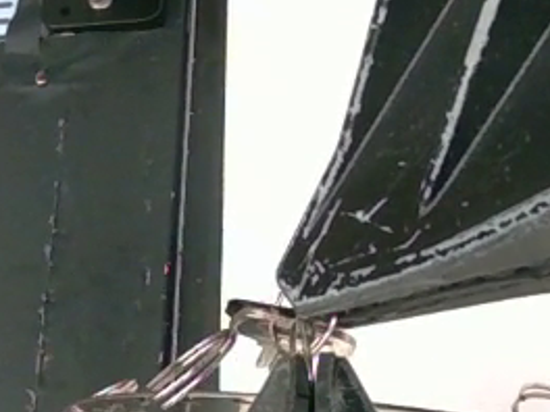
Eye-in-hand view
Prompt: The spot at pixel column 498, row 155 or the spot at pixel column 28, row 59, which one's closer?
Response: The spot at pixel column 498, row 155.

Prompt: What's the spatial distance between the spot at pixel column 128, row 209 and the spot at pixel column 498, row 155 (inches)? Spell it out.
Response: Fourteen inches.

Prompt: Do you think the spot at pixel column 492, row 23 or the spot at pixel column 240, row 73 is closer to the camera?
Response: The spot at pixel column 492, row 23.

Prompt: Guess how far the spot at pixel column 142, row 273 is from the lens. [inches] Spell it out.
Response: Eighteen inches.

Prompt: The spot at pixel column 128, row 209 — depth (inches)? Spell it out.
Response: Eighteen inches.

Prompt: Camera distance of the spot at pixel column 32, row 17 (inches)? Spell it out.
Response: Twenty-one inches.

